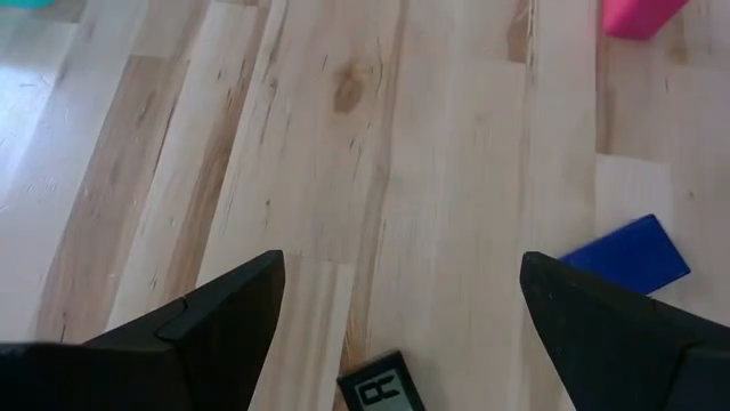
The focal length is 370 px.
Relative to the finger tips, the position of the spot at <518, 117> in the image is higher.
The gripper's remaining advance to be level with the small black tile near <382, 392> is 0.043 meters.
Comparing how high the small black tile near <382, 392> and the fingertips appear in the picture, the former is lower.
